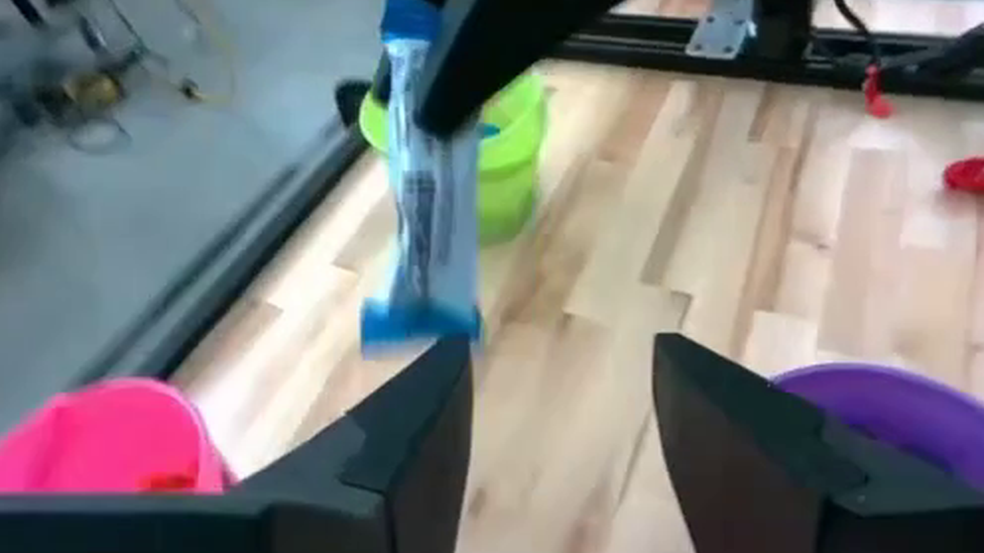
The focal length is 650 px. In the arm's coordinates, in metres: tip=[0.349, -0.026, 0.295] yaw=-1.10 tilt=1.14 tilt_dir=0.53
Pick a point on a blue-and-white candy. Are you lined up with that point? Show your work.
Blue-and-white candy: at (415, 201)
Where the gripper would land if it went straight down: below the image
Gap right in the image ≈ -0.031 m
Gap up in the image ≈ 0.049 m
Image right, in the arm's axes = (cos(yaw), sin(yaw)) = (cos(-1.10), sin(-1.10)) = (0.454, -0.891)
Image up, in the arm's axes = (-sin(yaw), cos(yaw)) = (0.891, 0.454)
Move = gap right × image right + gap up × image up = -0.031 × (0.454, -0.891) + 0.049 × (0.891, 0.454) = (0.030, 0.050) m
New position = tip + move = (0.349, -0.026) + (0.030, 0.050) = (0.379, 0.024) m
Distance to move = √(0.030² + 0.050²) = 0.058 m
Lined up (within 0.02 m)? 0.058 ≥ 0.02, so no
